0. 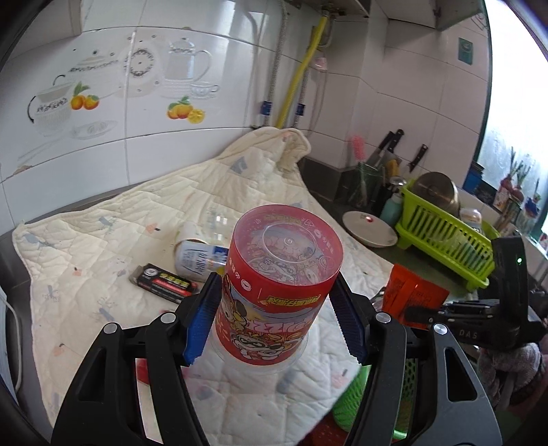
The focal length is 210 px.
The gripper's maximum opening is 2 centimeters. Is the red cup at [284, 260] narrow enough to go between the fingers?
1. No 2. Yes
1. No
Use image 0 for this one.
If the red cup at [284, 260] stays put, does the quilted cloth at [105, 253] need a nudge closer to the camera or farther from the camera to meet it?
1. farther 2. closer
2. closer
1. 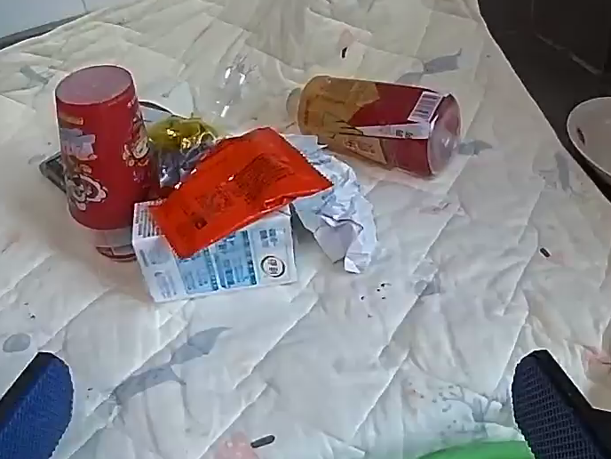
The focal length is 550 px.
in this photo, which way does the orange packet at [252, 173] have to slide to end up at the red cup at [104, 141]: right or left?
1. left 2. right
1. left
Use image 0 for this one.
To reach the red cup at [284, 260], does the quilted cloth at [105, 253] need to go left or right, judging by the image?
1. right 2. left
1. right
